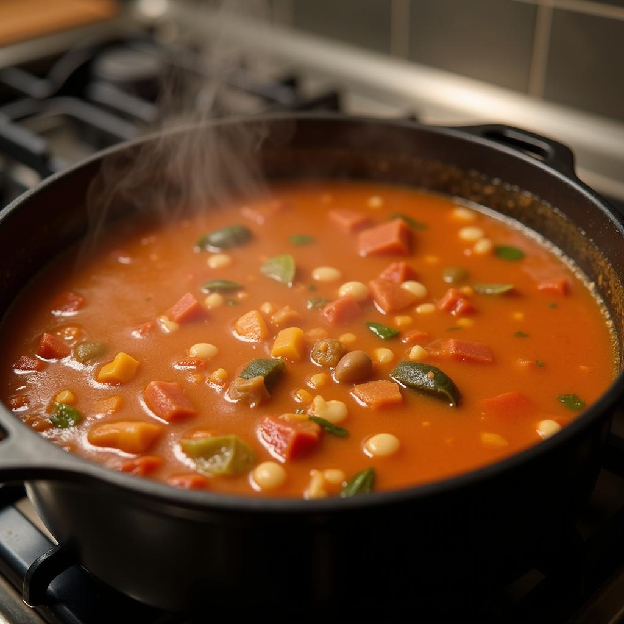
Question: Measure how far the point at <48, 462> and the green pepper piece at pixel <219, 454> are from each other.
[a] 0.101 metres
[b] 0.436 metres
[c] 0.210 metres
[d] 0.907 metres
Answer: [a]

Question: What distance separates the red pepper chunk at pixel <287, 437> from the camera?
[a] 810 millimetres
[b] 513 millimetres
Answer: [b]

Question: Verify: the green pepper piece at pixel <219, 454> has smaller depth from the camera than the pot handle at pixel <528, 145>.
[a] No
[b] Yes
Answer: [b]

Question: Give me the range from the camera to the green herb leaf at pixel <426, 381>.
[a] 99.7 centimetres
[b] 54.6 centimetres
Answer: [b]

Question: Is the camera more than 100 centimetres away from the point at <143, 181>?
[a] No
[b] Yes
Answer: [a]

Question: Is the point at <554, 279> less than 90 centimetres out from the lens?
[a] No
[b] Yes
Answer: [b]

